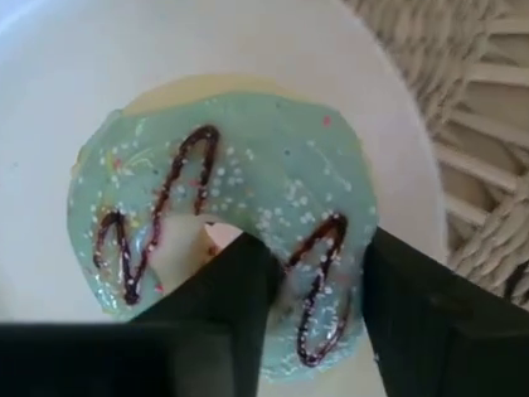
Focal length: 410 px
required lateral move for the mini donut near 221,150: Left
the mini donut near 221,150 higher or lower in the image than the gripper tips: Higher
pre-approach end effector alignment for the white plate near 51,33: 8.9 cm to the left and 5.3 cm up
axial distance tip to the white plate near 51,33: 5.6 cm
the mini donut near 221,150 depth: 8.6 cm
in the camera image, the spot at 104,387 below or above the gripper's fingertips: Below
